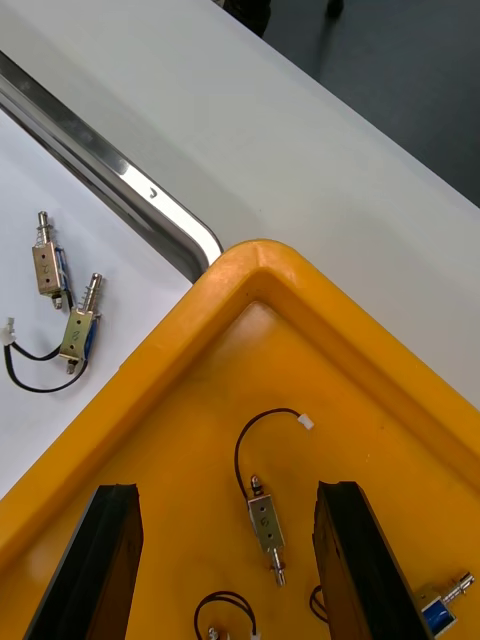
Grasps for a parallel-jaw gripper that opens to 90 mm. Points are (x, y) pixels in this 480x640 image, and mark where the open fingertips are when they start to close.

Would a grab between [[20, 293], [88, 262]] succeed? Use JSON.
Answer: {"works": true}

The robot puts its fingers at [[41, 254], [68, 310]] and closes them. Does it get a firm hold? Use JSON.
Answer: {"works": false, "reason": "finger_hits_object"}

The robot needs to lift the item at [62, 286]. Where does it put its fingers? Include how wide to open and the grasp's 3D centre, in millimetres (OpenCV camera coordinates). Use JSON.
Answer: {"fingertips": [[23, 267], [79, 253]], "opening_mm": 38, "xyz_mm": [-116, -32, 253]}

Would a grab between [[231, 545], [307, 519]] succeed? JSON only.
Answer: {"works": true}

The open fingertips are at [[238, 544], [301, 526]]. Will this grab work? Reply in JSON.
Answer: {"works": true}

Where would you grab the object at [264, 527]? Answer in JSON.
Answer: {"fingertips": [[241, 547], [299, 525]]}

